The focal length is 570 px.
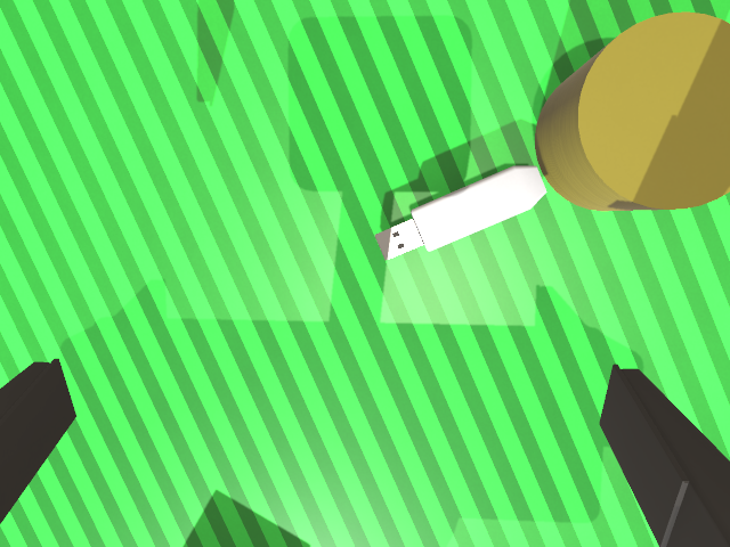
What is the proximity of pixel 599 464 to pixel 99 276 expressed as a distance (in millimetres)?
164

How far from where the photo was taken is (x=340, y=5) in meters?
0.165

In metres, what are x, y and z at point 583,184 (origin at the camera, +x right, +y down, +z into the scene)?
(0.053, -0.022, 0.139)

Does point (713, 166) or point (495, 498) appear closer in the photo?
point (713, 166)

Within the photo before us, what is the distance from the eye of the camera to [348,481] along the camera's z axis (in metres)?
0.179

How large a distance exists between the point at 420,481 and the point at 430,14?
140 mm

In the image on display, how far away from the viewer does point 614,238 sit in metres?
0.166

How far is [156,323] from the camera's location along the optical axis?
0.584 feet

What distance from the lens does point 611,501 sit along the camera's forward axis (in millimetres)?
174

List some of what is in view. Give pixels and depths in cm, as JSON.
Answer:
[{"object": "plug", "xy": [465, 211], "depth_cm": 15.7}, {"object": "cylinder", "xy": [643, 120], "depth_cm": 12.3}]

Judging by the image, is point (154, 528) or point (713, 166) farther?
point (154, 528)

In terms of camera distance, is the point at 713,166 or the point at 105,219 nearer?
the point at 713,166

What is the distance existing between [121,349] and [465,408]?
109mm

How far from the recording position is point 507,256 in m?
0.169

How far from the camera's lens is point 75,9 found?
0.170 metres

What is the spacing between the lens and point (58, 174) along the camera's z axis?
175 mm

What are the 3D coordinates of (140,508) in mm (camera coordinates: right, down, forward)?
(-73, 76, 185)

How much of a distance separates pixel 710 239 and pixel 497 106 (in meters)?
0.072
